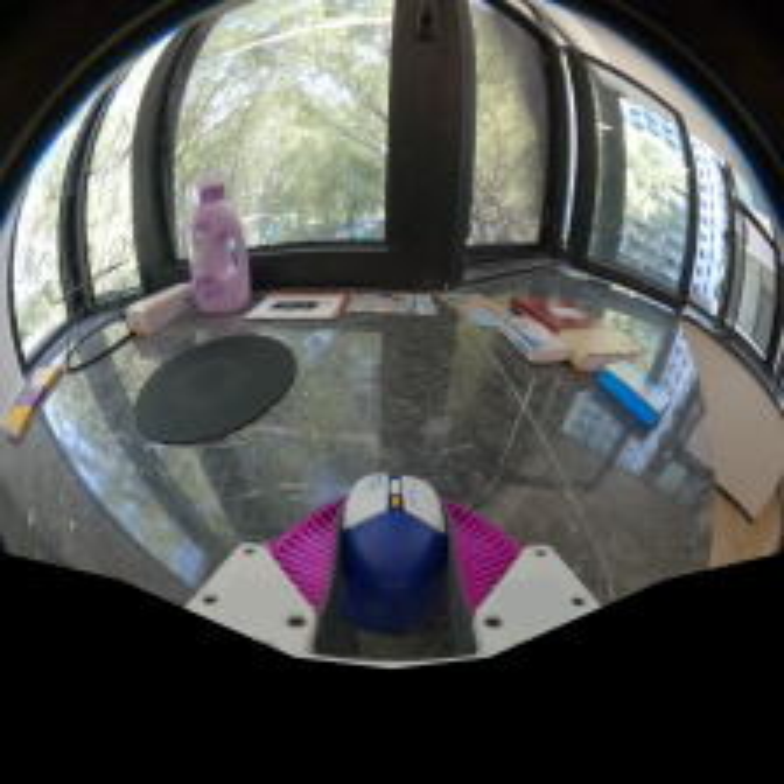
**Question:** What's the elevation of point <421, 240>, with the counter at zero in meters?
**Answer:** 0.105

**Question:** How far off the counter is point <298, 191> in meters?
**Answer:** 0.205

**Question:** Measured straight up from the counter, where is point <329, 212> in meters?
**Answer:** 0.153

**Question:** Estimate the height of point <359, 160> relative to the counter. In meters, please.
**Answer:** 0.264

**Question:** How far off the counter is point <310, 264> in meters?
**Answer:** 0.053

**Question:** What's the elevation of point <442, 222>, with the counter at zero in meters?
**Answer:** 0.144

